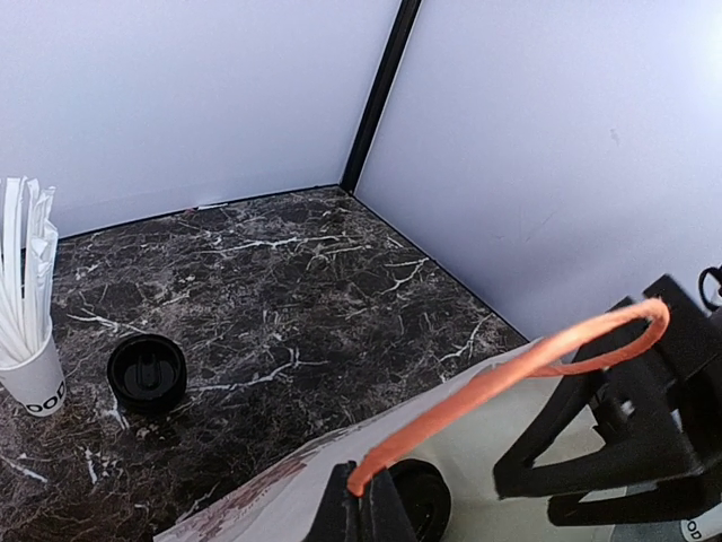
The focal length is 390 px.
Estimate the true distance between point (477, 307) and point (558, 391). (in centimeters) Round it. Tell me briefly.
It comes to 58 centimetres.
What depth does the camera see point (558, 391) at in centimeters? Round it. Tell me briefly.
I'd estimate 14 centimetres.
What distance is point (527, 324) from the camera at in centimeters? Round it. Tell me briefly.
Looks like 73 centimetres.
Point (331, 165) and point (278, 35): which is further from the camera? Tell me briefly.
Looks like point (331, 165).
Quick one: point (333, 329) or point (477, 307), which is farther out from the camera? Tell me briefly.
Point (477, 307) is deeper.
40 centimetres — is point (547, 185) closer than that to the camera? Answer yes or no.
no
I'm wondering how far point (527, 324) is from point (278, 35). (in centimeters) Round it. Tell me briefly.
Just about 73 centimetres.
